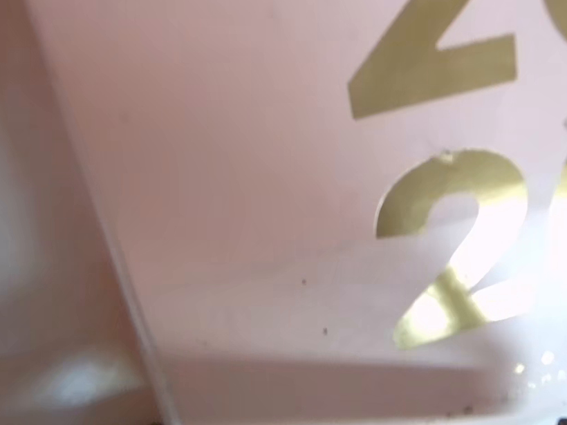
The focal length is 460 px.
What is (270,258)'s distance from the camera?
87 millimetres

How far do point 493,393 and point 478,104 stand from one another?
0.067m

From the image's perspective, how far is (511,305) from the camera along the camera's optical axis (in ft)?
0.307

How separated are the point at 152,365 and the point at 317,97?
0.184 feet

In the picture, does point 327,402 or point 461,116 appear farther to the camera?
point 327,402

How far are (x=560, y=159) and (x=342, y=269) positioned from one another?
0.045 m

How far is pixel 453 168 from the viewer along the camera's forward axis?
8.0 cm

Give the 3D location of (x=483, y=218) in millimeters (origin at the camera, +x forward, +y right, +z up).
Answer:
(85, 39, -1)

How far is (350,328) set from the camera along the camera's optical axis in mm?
95

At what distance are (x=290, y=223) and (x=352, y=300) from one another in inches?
0.81

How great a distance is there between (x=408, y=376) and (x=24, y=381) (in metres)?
0.072

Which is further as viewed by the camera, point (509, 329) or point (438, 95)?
point (509, 329)

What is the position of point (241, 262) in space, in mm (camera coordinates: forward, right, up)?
(87, -7, -8)

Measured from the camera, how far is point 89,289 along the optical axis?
9.4cm

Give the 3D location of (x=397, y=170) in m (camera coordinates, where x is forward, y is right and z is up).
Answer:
(0.080, 0.021, 0.007)

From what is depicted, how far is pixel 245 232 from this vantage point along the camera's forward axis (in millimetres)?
85

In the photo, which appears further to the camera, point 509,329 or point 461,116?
point 509,329

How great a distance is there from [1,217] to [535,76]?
91 millimetres

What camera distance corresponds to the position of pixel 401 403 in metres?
0.103

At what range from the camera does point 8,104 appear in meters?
0.082

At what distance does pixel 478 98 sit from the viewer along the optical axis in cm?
7.4
